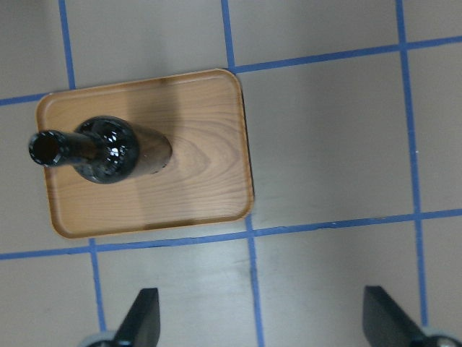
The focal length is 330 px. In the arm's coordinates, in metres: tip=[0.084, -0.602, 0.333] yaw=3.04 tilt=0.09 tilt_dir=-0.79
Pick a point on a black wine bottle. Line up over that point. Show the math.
Black wine bottle: at (110, 151)
Where the gripper would land: (258, 203)
Gap right in the image: about -0.142 m
Gap up in the image: about 0.073 m
Image right, in the arm's axes = (cos(yaw), sin(yaw)) = (cos(3.04), sin(3.04)) = (-0.995, 0.101)
Image up, in the arm's axes = (-sin(yaw), cos(yaw)) = (-0.101, -0.995)
Move = gap right * image right + gap up * image up = -0.142 * (-0.995, 0.101) + 0.073 * (-0.101, -0.995) = (0.134, -0.087) m
Goal = tip + move = (0.084, -0.602) + (0.134, -0.087) = (0.218, -0.689) m
Length of the move = sqrt(0.134^2 + (-0.087)^2) = 0.160 m
Lined up before moving (within 0.02 m)? 0.160 >= 0.02, so no
